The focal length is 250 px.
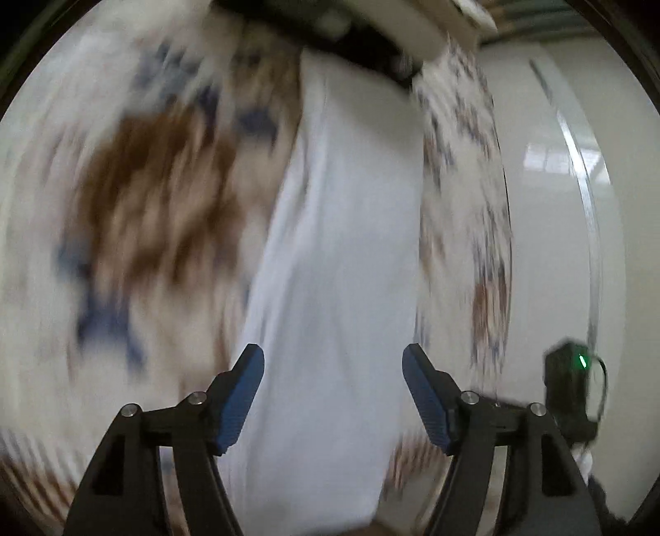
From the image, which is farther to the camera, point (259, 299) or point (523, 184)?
point (523, 184)

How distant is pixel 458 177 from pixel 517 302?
2.026 feet

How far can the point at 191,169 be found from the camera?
154 mm

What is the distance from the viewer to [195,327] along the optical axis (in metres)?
0.164

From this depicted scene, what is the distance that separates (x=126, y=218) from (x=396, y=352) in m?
0.337

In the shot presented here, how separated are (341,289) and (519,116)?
45.66 inches

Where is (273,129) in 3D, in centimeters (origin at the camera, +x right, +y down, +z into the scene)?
(-5.7, -13.7, 19.6)

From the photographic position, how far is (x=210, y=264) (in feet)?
0.562

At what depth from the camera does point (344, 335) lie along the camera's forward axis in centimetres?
26.6

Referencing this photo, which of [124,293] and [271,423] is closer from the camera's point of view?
[124,293]

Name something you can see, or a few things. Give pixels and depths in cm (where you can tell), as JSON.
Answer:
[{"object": "white glossy floor", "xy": [557, 206]}, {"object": "white cloth", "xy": [338, 256], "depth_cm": 25.7}, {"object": "green light", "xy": [583, 360]}]

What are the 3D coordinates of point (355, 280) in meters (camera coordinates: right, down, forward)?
(0.021, 0.001, 0.274)

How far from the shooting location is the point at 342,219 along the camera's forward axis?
0.258 metres

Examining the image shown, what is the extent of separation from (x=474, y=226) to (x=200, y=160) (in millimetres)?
509

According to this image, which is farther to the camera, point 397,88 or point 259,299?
point 397,88

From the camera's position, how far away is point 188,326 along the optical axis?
16.1cm

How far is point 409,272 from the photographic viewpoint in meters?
0.337

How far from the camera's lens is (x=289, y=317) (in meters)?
0.222
